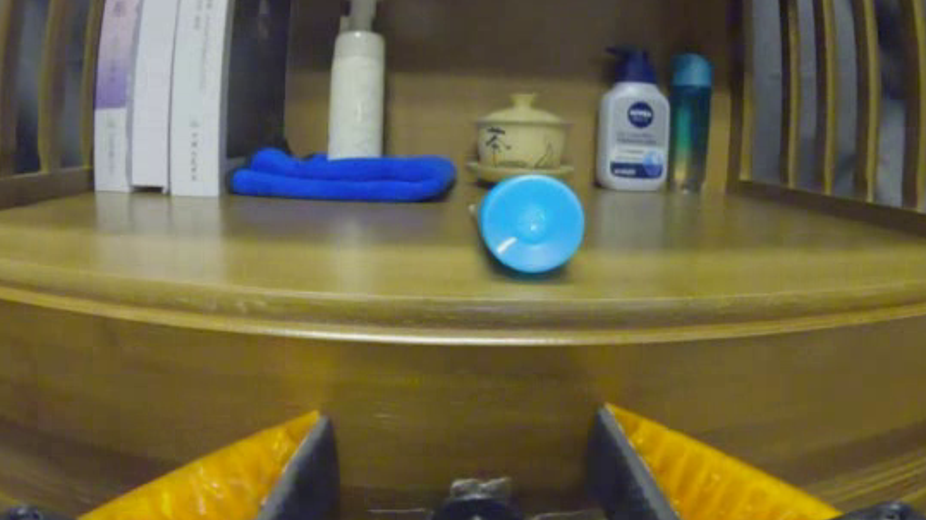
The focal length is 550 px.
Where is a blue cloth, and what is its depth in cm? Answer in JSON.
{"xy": [279, 175], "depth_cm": 33.7}
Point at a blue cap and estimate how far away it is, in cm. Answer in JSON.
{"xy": [530, 210], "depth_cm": 17.3}
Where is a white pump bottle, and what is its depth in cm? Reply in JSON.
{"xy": [361, 55], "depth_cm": 43.0}
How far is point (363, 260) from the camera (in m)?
0.185
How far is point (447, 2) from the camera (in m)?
0.470
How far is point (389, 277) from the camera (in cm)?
16.4
